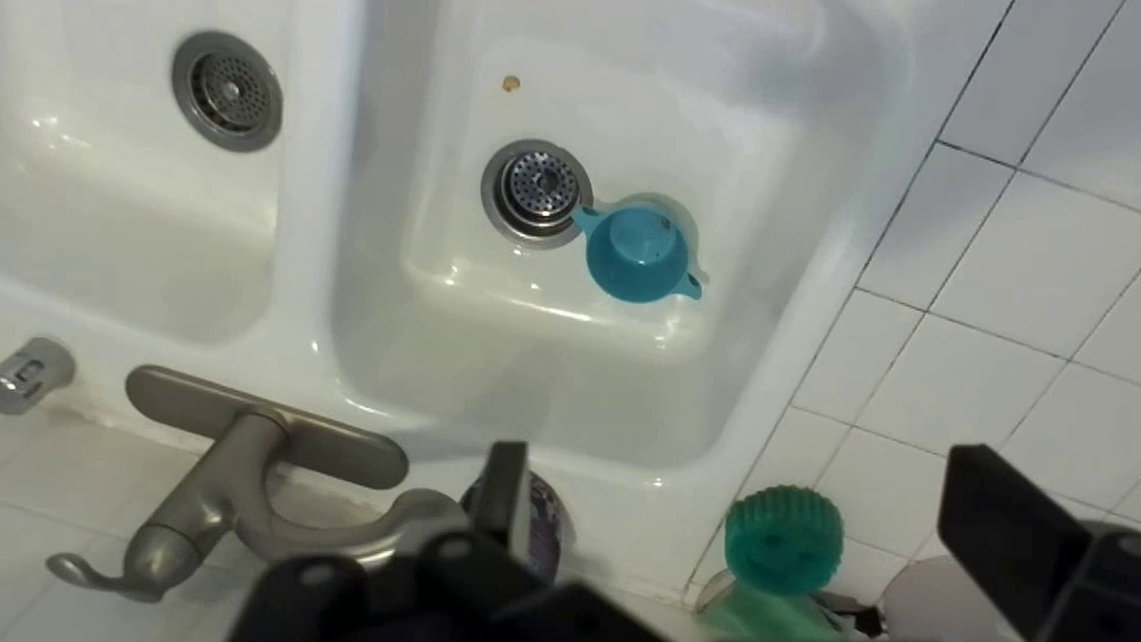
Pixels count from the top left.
[INFO] the green scrubber width: 3.8 in
[INFO] which nearer the green scrubber or the sink: the green scrubber
[INFO] the purple soap bottle vs the tiled counter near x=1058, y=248 nearer: the tiled counter
[INFO] deeper object, the metal faucet vs the drain: the drain
